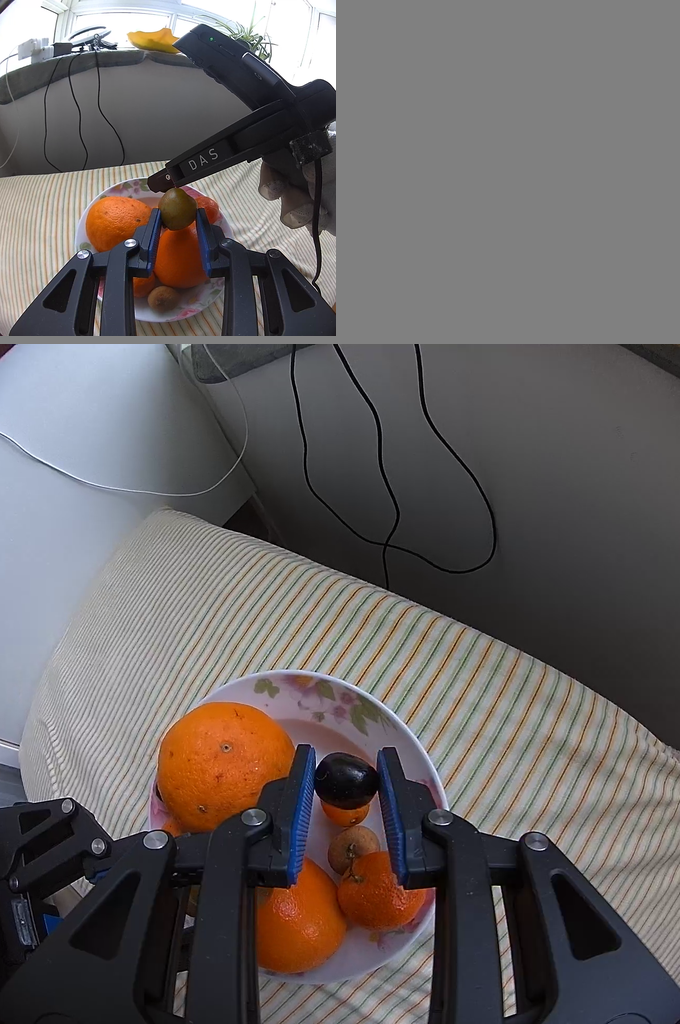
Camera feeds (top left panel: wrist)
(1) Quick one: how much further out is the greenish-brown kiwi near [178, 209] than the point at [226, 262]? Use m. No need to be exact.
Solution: approximately 0.04 m
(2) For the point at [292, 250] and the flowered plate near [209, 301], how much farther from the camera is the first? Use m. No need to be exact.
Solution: approximately 0.07 m
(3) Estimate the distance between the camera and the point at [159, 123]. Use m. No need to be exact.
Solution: approximately 0.42 m
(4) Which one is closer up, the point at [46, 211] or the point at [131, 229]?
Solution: the point at [131, 229]
